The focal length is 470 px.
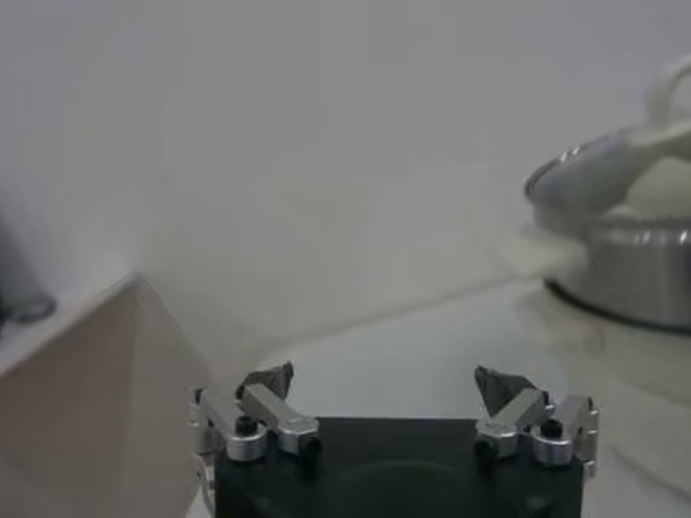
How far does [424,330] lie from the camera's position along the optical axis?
643mm

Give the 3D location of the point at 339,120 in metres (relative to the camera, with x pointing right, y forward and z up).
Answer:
(-0.007, 0.656, 0.194)

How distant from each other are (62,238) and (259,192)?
13.40 inches

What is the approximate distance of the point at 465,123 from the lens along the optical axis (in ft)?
2.090

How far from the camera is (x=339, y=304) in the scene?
739mm

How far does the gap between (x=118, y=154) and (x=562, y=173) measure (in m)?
0.621

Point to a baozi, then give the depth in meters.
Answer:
(676, 183), 0.382 meters

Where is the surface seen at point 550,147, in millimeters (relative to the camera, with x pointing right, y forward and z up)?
(285, 632, 155)

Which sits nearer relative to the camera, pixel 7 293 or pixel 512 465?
pixel 512 465

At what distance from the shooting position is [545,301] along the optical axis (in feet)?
1.136

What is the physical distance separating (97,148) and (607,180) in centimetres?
68.6

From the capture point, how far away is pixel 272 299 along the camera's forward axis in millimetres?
750

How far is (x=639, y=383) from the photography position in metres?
0.287

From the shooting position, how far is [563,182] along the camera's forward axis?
0.383 metres

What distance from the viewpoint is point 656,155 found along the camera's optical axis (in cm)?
40.2

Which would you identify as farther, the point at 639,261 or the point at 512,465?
the point at 639,261

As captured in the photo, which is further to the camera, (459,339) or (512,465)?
(459,339)

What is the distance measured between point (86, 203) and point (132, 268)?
0.395 feet
